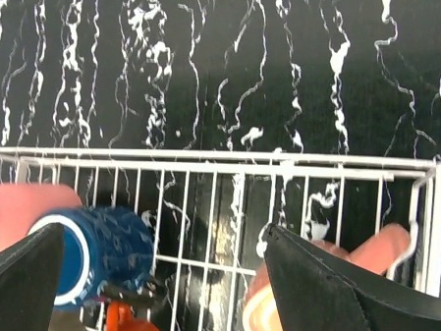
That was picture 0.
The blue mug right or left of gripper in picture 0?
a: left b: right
a
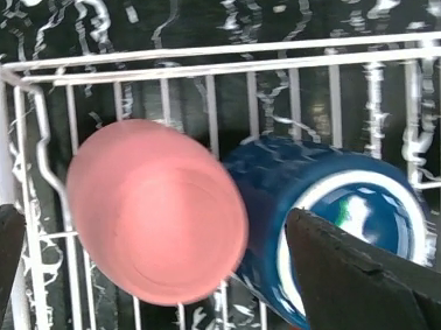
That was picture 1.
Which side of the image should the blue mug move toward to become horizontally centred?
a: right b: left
b
